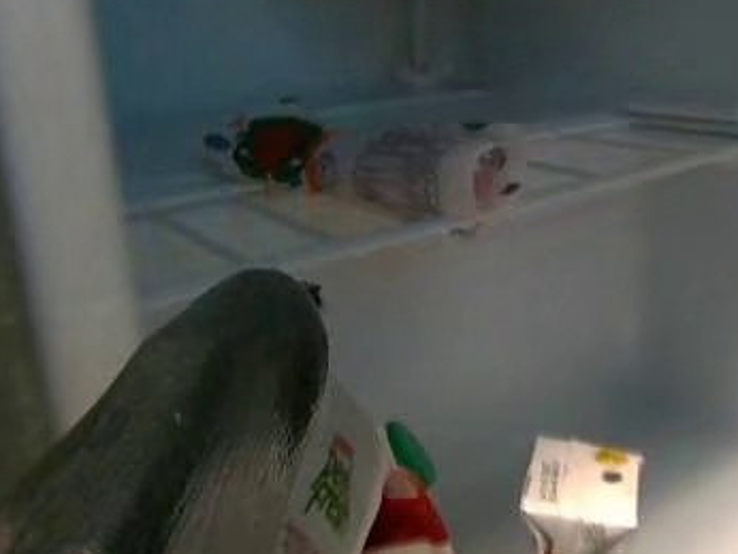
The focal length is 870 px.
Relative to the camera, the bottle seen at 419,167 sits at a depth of 27.4 centimetres.
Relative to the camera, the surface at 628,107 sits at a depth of 45.9 centimetres.
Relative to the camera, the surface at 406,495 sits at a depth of 31.3 centimetres.
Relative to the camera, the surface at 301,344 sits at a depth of 9.5 centimetres.
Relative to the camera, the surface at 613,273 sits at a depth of 48.8 centimetres.
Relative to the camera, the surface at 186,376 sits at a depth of 7.5 centimetres.
